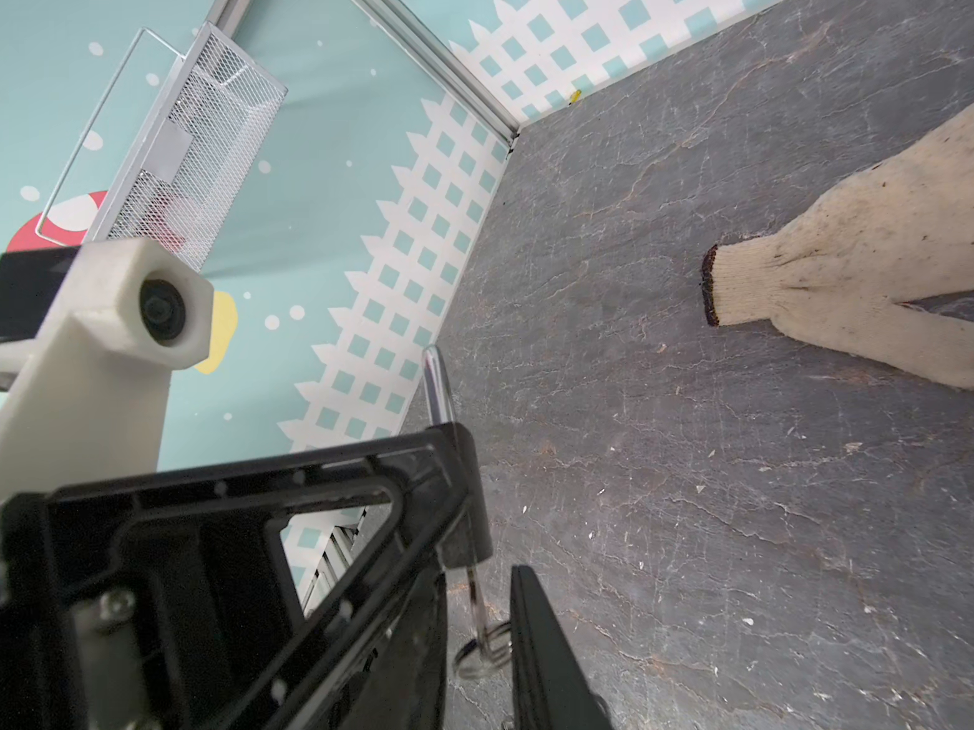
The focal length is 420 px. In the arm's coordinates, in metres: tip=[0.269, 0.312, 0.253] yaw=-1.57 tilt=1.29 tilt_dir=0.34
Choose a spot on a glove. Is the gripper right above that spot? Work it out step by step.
Glove: at (964, 214)
Spot straight below the gripper: (474, 597)
Offset right in the image ≈ 0.160 m
Offset up in the image ≈ 0.184 m
Image right, in the arm's axes = (cos(yaw), sin(yaw)) = (cos(-1.57), sin(-1.57)) = (0.001, -1.000)
Image up, in the arm's axes = (-sin(yaw), cos(yaw)) = (1.000, 0.001)
Move = offset right × image right + offset up × image up = 0.160 × (0.001, -1.000) + 0.184 × (1.000, 0.001) = (0.184, -0.160) m
Goal = tip + move = (0.269, 0.312) + (0.184, -0.160) = (0.453, 0.152) m
Length of the move = √(0.184² + (-0.160)²) = 0.244 m
Lined up (within 0.02 m)? 0.244 ≥ 0.02, so no
